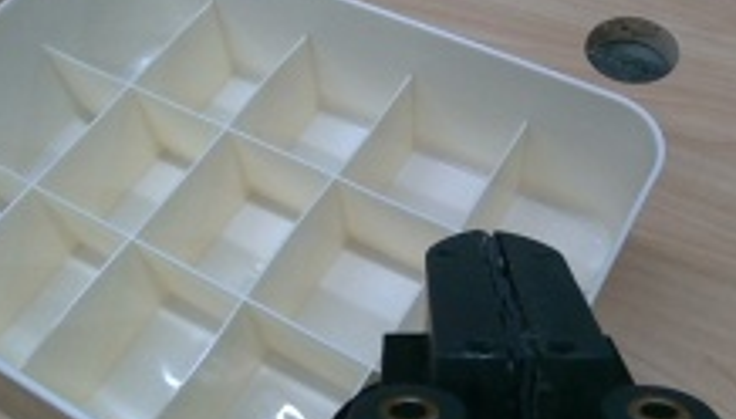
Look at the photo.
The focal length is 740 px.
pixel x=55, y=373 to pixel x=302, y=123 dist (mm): 162
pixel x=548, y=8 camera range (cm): 41.5
